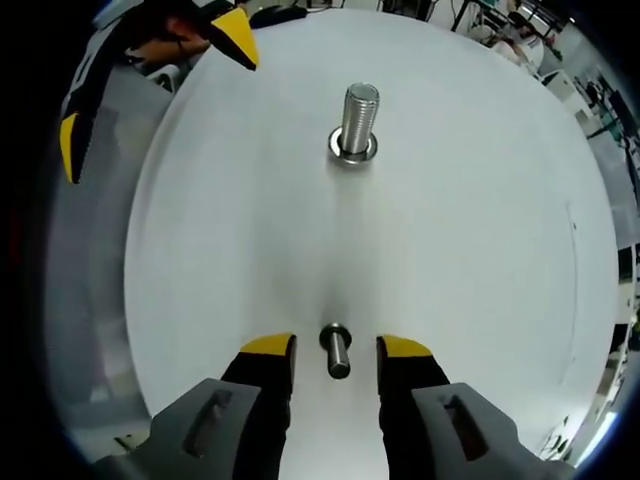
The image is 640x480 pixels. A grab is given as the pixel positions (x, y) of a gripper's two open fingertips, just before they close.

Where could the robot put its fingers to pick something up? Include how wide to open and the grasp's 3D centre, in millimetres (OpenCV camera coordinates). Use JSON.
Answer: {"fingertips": [[325, 122], [389, 134]], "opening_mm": 41, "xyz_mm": [19, -74, 118]}

